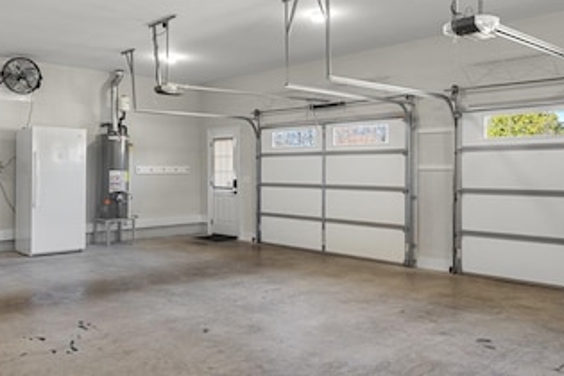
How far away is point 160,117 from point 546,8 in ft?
20.2

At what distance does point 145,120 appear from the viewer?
8895 mm

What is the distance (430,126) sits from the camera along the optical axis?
255 inches

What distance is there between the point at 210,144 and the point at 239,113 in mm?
1017

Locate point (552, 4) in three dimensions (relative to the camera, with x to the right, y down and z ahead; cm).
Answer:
(260, -178, 512)

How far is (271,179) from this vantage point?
8.48 m

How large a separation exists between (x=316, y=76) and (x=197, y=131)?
2912mm

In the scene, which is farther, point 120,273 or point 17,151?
point 17,151

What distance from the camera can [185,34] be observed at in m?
6.01

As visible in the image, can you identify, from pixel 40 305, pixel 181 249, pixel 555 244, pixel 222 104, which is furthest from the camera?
pixel 222 104

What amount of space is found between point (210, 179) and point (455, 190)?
4852mm

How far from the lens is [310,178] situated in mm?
7859

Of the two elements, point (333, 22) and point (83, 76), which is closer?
point (333, 22)

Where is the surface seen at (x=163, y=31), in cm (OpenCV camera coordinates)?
(-134, -178, 581)

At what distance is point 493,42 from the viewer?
228 inches

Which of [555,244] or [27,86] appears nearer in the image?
[555,244]

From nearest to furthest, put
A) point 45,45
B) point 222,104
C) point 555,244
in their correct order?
1. point 555,244
2. point 45,45
3. point 222,104

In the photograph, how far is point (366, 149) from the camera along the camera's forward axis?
7.13 metres

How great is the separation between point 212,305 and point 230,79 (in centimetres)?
537

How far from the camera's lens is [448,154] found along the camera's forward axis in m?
6.31

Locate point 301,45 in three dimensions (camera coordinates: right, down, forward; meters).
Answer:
(0.24, -1.85, 6.72)

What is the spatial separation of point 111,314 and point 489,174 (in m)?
4.25

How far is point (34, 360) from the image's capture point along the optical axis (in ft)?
10.6
